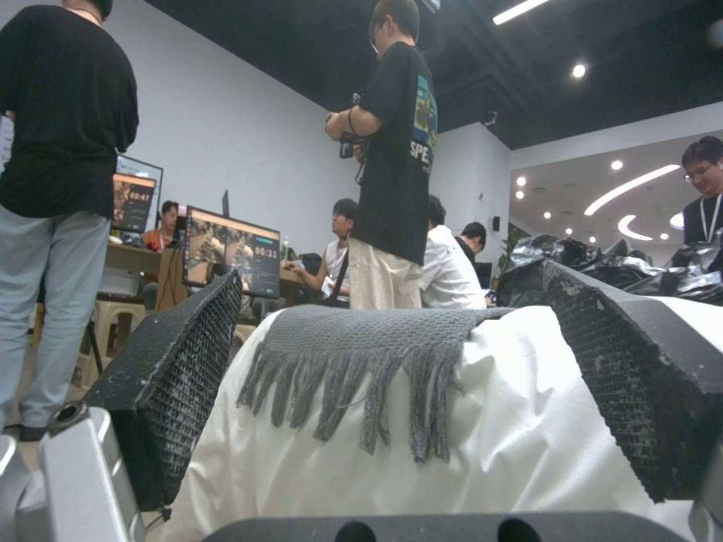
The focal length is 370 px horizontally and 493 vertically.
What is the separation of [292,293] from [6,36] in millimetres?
1789

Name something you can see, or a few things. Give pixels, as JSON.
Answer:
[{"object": "grey fringed throw", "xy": [362, 354]}]

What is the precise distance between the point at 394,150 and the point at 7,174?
1.437 meters

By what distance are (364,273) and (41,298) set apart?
4.576 ft

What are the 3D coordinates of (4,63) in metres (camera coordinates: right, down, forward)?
(-1.347, -0.578, 1.360)

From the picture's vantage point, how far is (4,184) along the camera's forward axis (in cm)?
133.9

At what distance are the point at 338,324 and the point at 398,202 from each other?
84.2 cm

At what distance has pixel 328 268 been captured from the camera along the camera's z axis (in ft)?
8.629

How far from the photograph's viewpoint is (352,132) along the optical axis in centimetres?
137.6

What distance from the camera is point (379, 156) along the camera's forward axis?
4.455 ft

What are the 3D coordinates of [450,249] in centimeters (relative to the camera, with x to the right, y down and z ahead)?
(43.2, -7.6, 183.5)

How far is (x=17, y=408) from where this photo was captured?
4.789 ft

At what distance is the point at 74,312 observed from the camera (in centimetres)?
148.2

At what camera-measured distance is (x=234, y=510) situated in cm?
58.2

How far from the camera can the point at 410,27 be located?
4.823 feet
